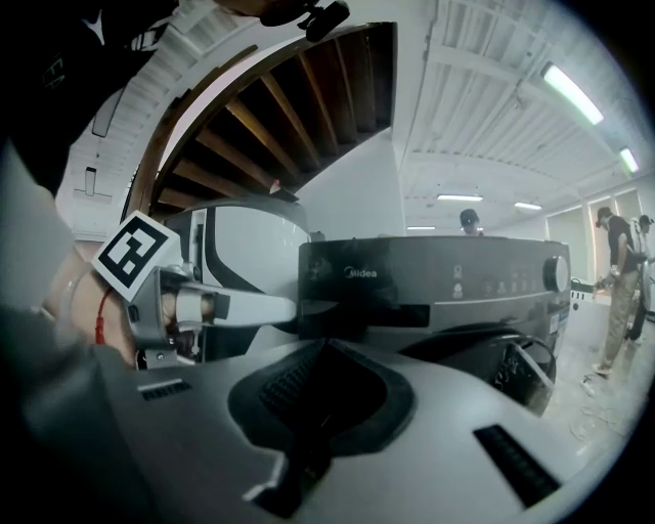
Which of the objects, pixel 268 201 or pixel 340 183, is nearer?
pixel 268 201

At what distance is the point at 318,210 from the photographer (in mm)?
1718

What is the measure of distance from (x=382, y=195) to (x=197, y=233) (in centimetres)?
170.5

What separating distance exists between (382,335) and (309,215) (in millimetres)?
1697

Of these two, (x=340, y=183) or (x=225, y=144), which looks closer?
(x=225, y=144)

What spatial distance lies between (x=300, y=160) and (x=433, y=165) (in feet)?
7.714

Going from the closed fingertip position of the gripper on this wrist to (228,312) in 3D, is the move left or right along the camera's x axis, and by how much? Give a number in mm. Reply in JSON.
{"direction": "left", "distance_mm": 71}

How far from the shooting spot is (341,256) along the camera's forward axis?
8.63 inches

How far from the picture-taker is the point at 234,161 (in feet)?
3.226

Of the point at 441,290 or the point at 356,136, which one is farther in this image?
the point at 356,136

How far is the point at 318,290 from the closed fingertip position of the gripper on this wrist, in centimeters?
12.3

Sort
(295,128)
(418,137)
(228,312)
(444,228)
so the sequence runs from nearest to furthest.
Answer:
(228,312) → (295,128) → (418,137) → (444,228)

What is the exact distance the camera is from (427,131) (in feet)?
5.055

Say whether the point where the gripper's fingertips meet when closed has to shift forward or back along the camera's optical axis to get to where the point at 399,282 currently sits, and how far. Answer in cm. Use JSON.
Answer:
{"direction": "forward", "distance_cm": 8.6}

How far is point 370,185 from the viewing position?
1.619m

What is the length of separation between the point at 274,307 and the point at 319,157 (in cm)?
190.6

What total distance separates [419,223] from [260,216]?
4.536 meters

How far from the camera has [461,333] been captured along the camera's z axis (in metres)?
0.161

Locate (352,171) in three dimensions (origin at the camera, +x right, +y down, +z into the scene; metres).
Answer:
(0.266, -1.051, 1.634)

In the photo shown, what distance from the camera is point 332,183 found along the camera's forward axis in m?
1.677

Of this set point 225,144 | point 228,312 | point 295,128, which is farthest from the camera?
point 295,128

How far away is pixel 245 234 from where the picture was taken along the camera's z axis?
17.06 inches

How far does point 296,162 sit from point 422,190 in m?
3.098

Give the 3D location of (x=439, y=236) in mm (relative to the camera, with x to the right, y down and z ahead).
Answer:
(147, -33, 181)

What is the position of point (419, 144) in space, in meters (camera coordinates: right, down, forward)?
(1.368, -1.793, 1.831)

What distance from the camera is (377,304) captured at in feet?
0.653

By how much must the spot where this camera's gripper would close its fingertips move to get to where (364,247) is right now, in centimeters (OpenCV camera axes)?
(5.5, -7.3, 10.2)
